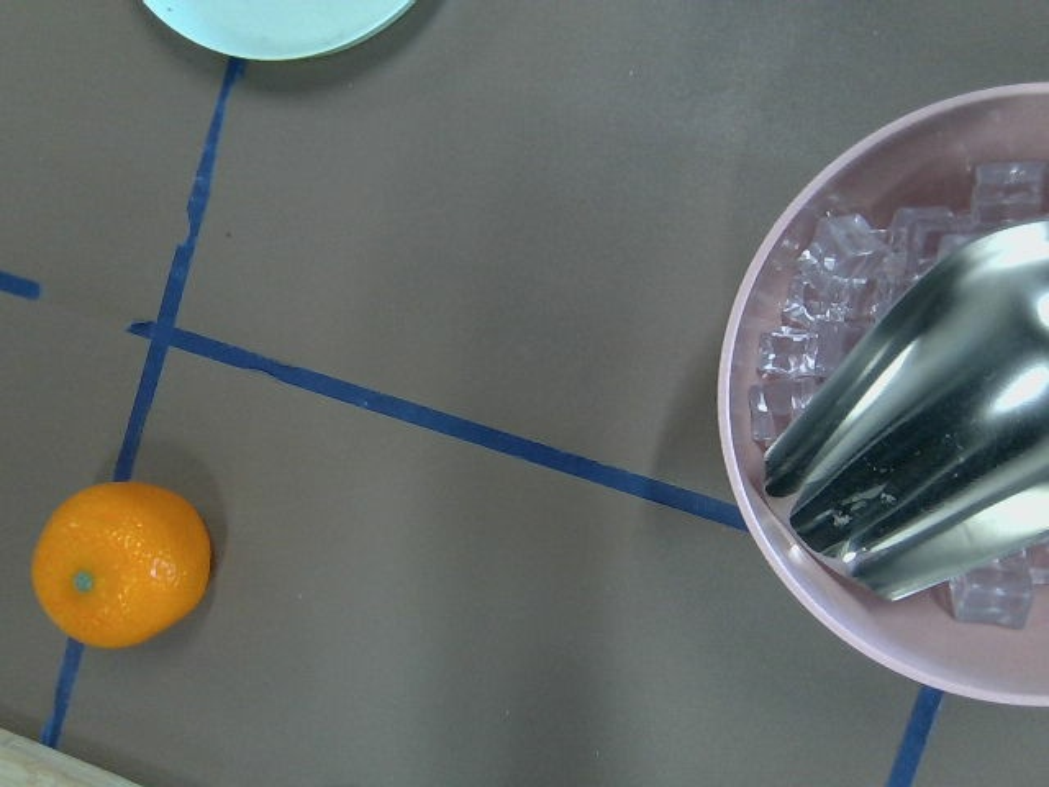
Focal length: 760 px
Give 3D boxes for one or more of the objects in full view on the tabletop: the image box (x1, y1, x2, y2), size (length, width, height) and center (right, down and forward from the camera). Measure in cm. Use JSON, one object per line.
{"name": "orange tangerine", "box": [31, 482, 211, 648], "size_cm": [7.3, 6.8, 4.9], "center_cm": [-18.7, 8.0, 36.6]}

